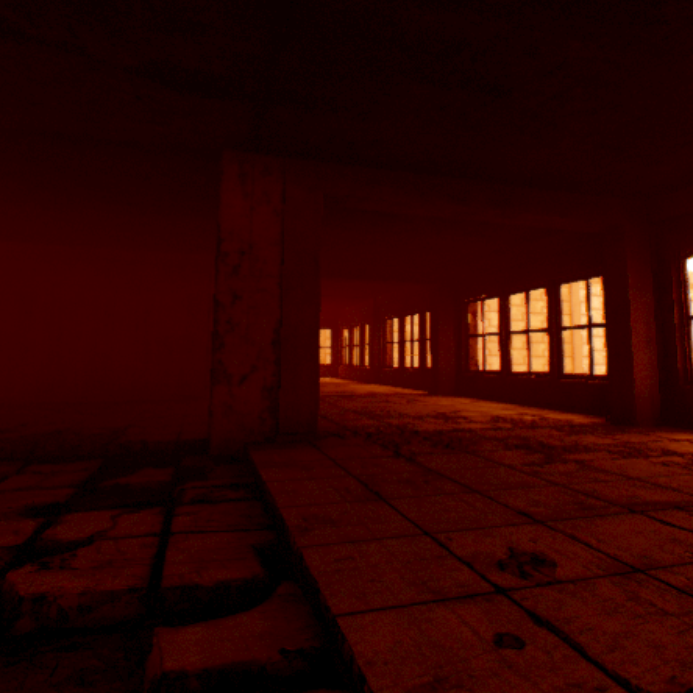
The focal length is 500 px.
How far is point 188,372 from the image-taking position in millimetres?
9182

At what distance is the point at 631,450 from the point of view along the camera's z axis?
4146 mm

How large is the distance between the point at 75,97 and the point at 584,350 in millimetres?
50666

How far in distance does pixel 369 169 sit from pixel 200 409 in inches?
168

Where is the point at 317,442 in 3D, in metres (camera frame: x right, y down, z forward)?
(-0.25, 0.82, 4.51)

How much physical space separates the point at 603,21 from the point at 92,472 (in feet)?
14.6

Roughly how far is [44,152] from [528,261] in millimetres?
6911

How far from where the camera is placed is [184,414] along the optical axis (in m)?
6.71

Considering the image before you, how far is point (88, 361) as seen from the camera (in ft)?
28.7

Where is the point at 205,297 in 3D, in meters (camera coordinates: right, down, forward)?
(-2.61, -0.96, 9.27)

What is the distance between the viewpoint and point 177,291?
9.14 m

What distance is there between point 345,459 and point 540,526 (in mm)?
1715

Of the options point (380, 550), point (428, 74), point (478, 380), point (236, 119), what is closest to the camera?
point (380, 550)

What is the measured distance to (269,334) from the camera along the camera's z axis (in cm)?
460

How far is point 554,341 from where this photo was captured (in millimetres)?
7731

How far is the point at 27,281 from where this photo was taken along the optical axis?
8.50 meters

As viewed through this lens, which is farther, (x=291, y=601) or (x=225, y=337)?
(x=225, y=337)

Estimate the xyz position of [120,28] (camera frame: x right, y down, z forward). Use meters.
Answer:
(-1.32, -1.86, 2.78)

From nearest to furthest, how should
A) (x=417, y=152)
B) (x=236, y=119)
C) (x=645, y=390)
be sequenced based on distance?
(x=236, y=119) → (x=417, y=152) → (x=645, y=390)

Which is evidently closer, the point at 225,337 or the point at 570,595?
the point at 570,595

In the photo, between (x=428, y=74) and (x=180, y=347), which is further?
(x=180, y=347)

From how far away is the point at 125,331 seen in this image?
891 centimetres

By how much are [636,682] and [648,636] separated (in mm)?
241
